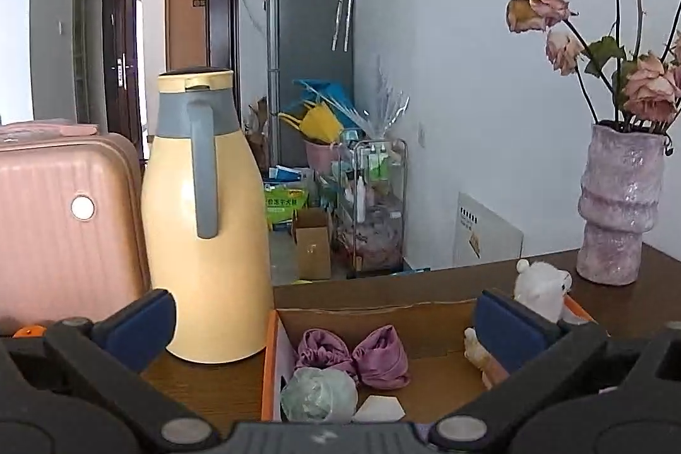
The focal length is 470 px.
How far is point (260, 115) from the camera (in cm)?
412.8
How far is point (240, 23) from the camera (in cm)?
442.0
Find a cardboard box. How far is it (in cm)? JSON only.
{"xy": [310, 228], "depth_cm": 224.4}
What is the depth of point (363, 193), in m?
2.21
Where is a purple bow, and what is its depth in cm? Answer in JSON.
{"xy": [380, 365], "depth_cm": 43.2}
